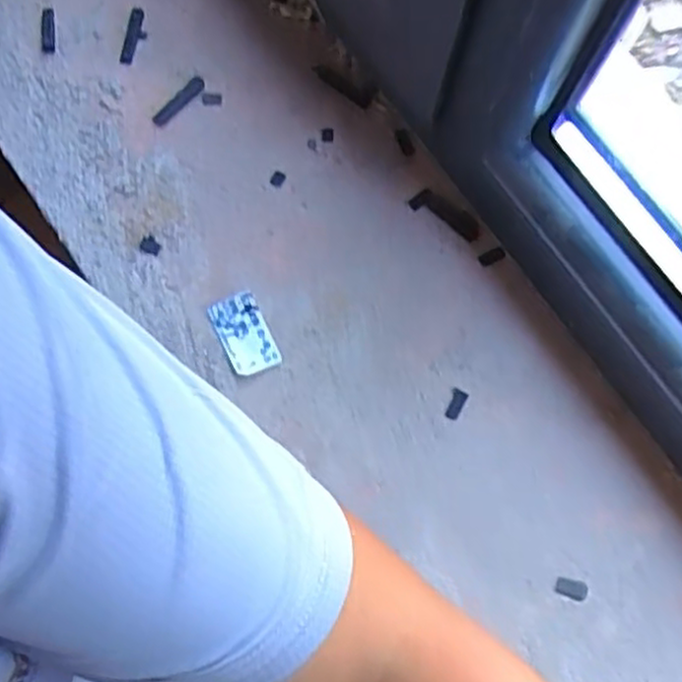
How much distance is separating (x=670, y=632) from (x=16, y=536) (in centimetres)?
38.6

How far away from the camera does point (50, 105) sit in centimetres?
50.7

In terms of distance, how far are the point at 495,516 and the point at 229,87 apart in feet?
1.08

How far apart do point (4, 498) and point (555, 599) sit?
0.35 meters

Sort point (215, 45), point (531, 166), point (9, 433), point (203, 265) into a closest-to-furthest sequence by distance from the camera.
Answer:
point (9, 433)
point (531, 166)
point (203, 265)
point (215, 45)

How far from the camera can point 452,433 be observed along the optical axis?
1.515ft

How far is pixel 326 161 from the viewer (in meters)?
0.51

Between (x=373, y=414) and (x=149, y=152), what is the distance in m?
0.23

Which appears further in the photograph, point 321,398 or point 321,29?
point 321,29

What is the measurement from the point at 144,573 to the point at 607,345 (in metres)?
0.33

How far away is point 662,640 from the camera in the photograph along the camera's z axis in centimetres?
43.0

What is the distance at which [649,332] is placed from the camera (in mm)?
421

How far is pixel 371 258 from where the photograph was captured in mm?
489

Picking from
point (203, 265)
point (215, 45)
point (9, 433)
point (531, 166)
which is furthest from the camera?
point (215, 45)

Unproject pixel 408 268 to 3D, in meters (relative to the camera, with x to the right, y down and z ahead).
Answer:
(0.042, -0.046, 0.487)

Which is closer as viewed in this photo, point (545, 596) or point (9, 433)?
point (9, 433)

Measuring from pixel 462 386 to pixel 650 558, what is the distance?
0.14 metres

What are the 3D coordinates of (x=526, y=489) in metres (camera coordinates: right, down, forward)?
(0.110, 0.088, 0.454)

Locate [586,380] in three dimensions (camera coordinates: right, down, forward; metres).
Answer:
(0.148, 0.024, 0.466)

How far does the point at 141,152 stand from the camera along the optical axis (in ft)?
1.65

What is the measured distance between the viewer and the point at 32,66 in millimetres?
518

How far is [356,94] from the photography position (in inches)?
20.65
